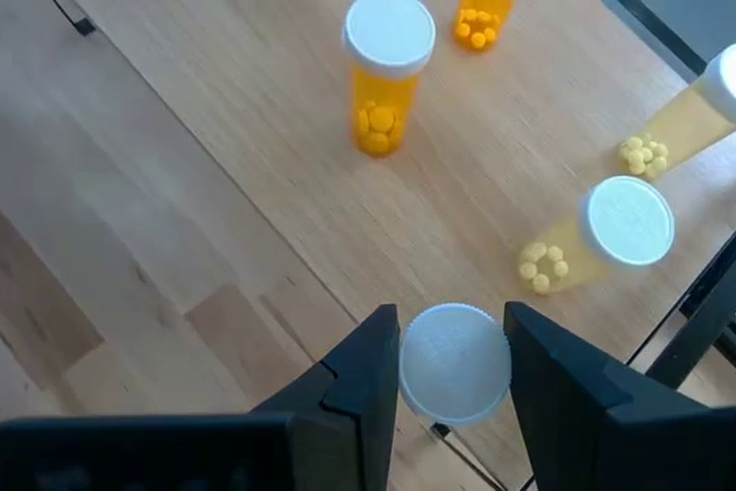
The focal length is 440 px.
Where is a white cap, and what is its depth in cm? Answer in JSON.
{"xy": [454, 356], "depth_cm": 9.6}
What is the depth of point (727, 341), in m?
0.336
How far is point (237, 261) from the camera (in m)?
0.305
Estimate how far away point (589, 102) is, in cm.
20.4
